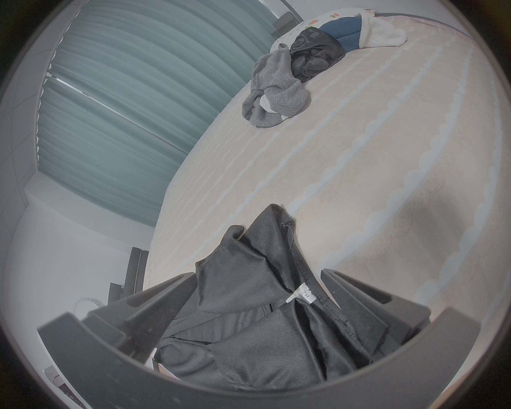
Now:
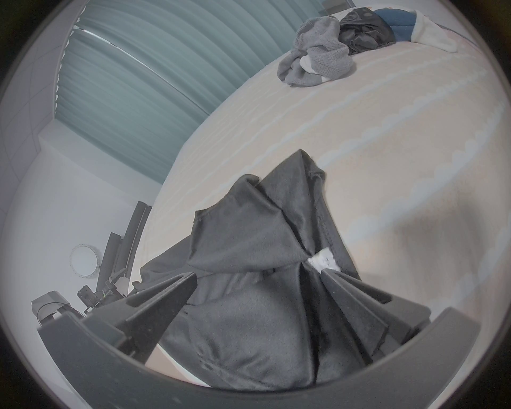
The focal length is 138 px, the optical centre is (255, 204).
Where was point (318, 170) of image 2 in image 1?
[288, 219]
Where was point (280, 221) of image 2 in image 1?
[266, 267]
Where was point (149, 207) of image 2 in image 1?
[145, 252]
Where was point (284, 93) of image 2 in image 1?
[251, 135]
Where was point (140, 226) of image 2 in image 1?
[138, 272]
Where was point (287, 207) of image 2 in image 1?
[268, 255]
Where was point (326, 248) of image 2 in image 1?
[303, 283]
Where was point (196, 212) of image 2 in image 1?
[196, 263]
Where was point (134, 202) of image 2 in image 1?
[129, 249]
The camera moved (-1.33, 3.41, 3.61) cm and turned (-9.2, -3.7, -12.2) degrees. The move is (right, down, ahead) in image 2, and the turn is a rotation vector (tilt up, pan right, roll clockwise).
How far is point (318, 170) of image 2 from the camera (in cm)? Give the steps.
In image 1: (288, 219)
Lens distortion: too large to triangulate
Estimated depth ≈ 12.6 cm
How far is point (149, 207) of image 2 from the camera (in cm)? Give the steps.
In image 1: (145, 252)
Lens distortion: too large to triangulate
Estimated depth ≈ 195.8 cm
